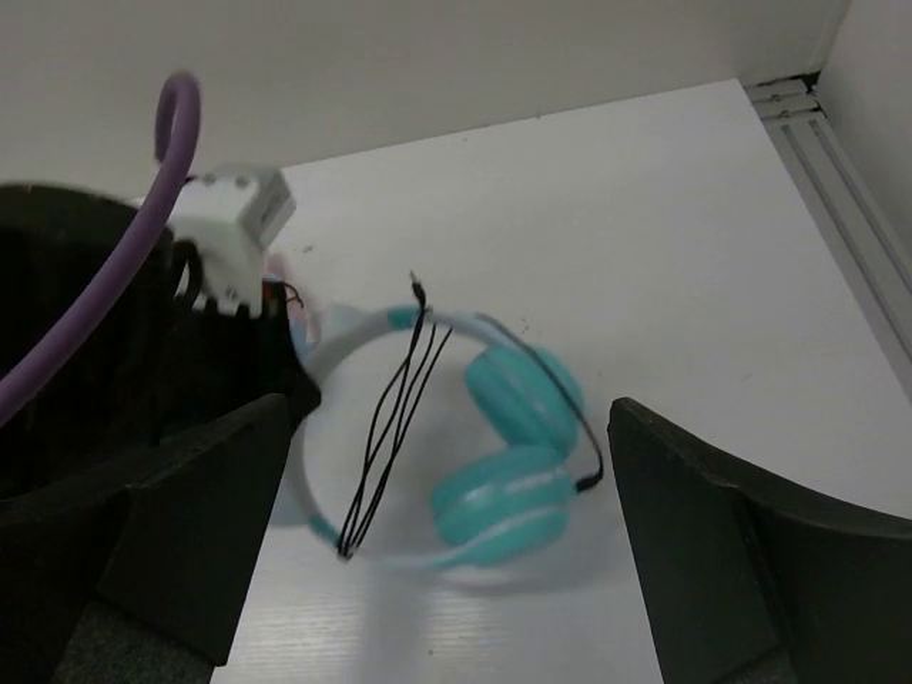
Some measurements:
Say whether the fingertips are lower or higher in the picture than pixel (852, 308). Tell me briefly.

The fingertips are lower in the picture.

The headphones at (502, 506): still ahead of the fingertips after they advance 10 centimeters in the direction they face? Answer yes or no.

no

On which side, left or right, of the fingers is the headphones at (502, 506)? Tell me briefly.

The headphones at (502, 506) is positioned to the gripper's right.

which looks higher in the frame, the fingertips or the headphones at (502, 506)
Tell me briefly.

The fingertips are higher in the frame.

